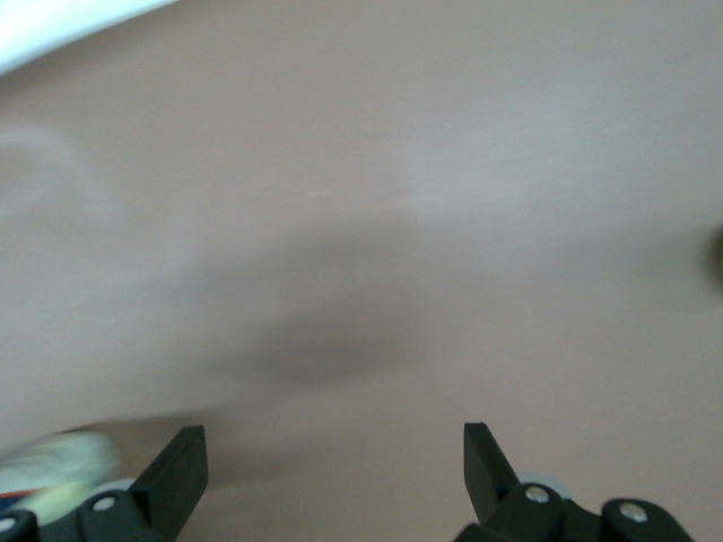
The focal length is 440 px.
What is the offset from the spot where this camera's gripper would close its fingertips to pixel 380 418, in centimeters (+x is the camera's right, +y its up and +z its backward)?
(2.6, -7.6, -24.2)

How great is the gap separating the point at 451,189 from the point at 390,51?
0.125 meters

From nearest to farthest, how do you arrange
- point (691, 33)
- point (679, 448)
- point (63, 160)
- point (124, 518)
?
point (124, 518)
point (691, 33)
point (679, 448)
point (63, 160)

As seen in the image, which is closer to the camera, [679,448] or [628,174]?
[628,174]

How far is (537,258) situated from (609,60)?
0.545 feet

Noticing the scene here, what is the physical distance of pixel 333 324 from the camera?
399 mm

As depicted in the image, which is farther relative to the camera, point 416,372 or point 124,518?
point 416,372

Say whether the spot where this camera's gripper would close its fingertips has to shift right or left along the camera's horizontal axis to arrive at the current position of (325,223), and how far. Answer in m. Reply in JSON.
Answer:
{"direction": "left", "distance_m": 0.023}

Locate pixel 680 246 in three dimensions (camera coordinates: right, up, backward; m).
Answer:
(0.262, 0.022, -0.358)

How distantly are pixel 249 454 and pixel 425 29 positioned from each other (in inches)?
16.40

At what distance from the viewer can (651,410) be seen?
37.8 centimetres

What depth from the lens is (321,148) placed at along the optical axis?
37.9cm

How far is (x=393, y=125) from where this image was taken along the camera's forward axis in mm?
369

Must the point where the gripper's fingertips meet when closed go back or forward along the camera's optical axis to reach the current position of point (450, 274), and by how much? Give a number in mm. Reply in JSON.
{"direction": "forward", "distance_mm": 217}

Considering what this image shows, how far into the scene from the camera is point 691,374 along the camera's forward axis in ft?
1.215

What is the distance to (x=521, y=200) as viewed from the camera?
366 millimetres

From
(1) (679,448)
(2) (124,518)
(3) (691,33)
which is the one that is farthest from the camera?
(1) (679,448)

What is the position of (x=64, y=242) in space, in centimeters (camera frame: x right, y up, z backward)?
(-28.6, 2.9, -41.5)

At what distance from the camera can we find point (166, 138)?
392 mm

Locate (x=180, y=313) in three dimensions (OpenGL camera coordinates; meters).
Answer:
(-0.174, -0.038, -0.413)

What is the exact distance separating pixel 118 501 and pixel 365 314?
297 mm

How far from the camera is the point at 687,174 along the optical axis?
0.350 m

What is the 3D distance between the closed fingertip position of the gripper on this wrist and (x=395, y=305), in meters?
0.232

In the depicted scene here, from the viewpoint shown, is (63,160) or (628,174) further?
(63,160)

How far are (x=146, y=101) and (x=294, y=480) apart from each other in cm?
38.1

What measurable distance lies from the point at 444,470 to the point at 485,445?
1.015 ft

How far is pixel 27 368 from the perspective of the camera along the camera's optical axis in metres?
0.436
